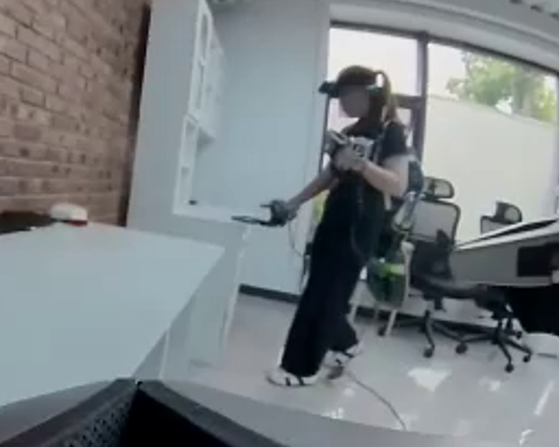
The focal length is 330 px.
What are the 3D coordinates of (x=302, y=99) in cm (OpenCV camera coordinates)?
(22.5, -100.9, 276.9)

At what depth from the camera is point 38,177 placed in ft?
2.83

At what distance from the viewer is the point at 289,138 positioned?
9.141ft

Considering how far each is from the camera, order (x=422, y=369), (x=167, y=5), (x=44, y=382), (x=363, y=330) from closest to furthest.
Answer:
1. (x=44, y=382)
2. (x=167, y=5)
3. (x=422, y=369)
4. (x=363, y=330)

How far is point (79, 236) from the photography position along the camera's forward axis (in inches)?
30.34

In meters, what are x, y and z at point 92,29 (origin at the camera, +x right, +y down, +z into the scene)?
(-0.664, -0.791, 1.041)

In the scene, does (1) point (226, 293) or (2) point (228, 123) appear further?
(2) point (228, 123)

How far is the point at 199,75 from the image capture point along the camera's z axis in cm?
166.9

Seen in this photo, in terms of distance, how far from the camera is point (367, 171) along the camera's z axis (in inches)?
56.49

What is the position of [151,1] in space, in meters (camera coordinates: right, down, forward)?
(-0.611, -1.279, 1.571)

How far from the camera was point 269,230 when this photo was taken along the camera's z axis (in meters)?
2.84

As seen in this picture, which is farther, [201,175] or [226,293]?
[201,175]

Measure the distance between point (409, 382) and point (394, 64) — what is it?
8.642ft

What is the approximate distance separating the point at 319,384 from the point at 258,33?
8.611 ft

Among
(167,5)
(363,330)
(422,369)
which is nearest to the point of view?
(167,5)

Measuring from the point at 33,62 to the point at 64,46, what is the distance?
183 mm

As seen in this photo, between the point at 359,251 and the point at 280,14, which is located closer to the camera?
the point at 359,251

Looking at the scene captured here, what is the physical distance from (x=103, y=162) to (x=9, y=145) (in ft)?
2.05

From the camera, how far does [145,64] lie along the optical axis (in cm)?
161.9

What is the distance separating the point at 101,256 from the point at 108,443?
26.16 inches

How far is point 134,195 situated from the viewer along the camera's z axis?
1.55m

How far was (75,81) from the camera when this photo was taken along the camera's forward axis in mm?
990

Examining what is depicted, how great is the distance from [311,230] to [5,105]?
8.259ft
